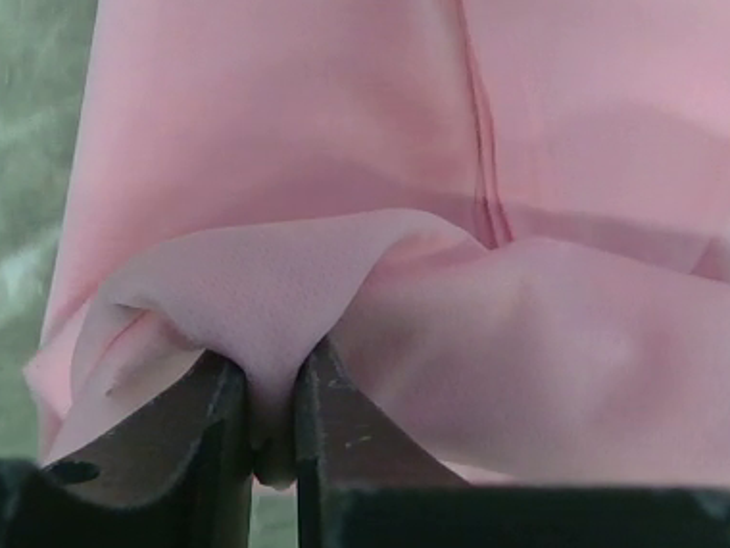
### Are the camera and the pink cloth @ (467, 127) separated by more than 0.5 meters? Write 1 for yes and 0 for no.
0

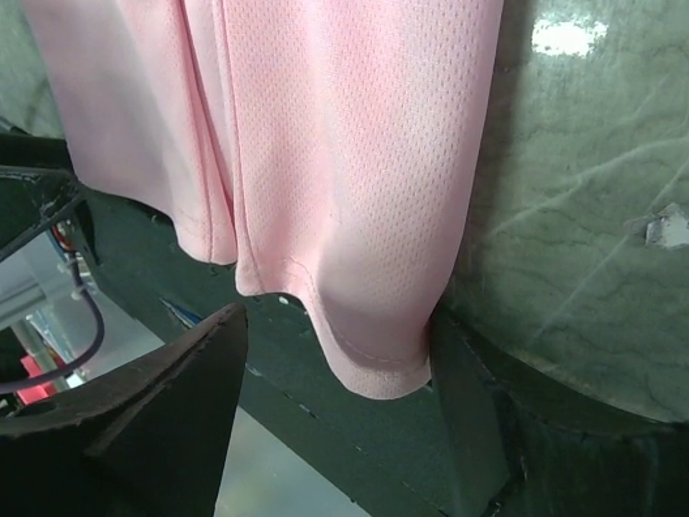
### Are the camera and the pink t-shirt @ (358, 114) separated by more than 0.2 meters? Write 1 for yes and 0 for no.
0

